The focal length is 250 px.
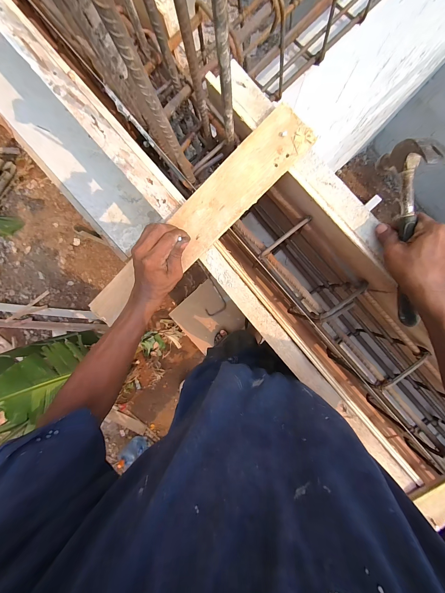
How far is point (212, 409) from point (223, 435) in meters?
0.032

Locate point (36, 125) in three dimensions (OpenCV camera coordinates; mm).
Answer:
(-979, -898, 1291)

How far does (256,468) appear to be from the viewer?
0.236 meters

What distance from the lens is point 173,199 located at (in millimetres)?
408

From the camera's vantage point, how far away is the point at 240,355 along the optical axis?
560 millimetres

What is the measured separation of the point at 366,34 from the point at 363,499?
1120 mm

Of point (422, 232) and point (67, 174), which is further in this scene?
point (67, 174)

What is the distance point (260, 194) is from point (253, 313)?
19.0 centimetres

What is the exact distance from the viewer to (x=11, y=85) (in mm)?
1255

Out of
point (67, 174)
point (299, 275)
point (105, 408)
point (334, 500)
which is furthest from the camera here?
point (67, 174)

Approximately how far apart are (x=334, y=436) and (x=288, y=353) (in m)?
0.151

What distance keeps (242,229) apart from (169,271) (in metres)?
0.169

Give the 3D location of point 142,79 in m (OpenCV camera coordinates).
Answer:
(-0.068, -0.185, 0.209)

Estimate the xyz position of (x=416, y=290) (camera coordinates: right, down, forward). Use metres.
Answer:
(0.238, -0.008, 0.301)

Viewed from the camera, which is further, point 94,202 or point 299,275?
point 94,202

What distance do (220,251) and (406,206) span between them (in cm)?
26.8

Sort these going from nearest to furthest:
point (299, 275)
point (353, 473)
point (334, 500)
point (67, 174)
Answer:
1. point (334, 500)
2. point (353, 473)
3. point (299, 275)
4. point (67, 174)

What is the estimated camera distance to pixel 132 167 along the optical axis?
40.4 cm

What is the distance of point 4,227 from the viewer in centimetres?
154.0

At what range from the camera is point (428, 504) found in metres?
0.406

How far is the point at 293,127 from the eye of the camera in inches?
14.10

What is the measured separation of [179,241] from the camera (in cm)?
33.4

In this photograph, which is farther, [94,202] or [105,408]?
[94,202]
